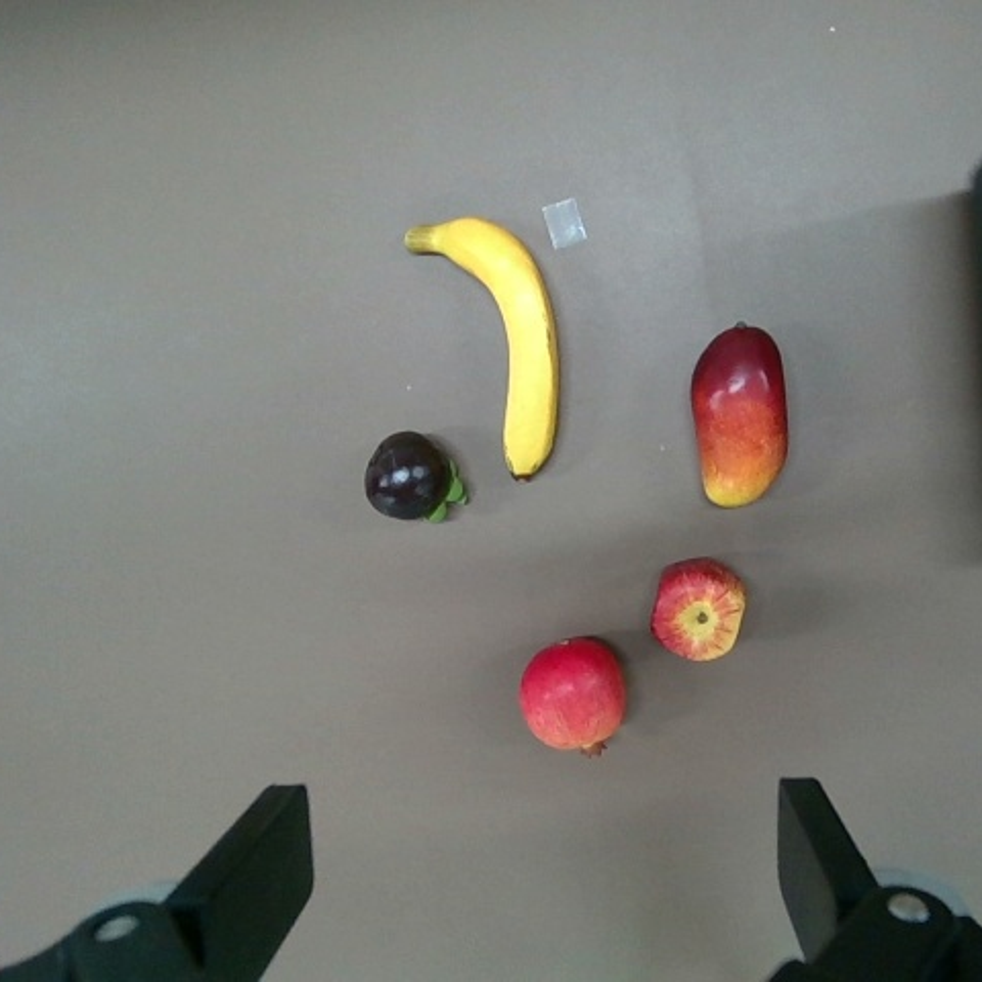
Prompt: To keep the banana from colliding with the apple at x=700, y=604, which sideways direction in the image should it not be moved, left or right?
Response: right

Prompt: Measuring in pixels up from the bottom edge of the photo, is the apple at a greater height than the banana?
Response: no

Prompt: Turning the photo upside down by flipping it top to bottom, on which side would the apple appear, right or left?
Response: right

